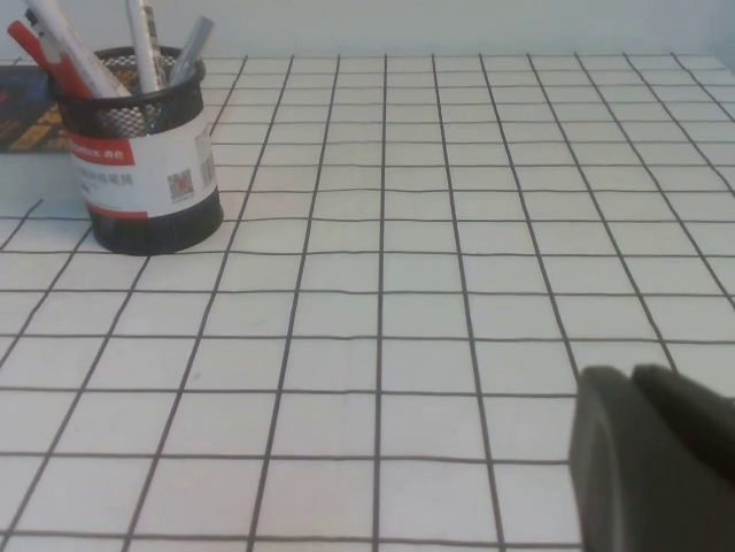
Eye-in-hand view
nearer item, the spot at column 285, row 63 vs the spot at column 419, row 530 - The spot at column 419, row 530
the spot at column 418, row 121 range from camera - 59 centimetres
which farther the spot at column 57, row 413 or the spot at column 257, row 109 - The spot at column 257, row 109
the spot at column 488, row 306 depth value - 38 centimetres
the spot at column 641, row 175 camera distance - 50 centimetres
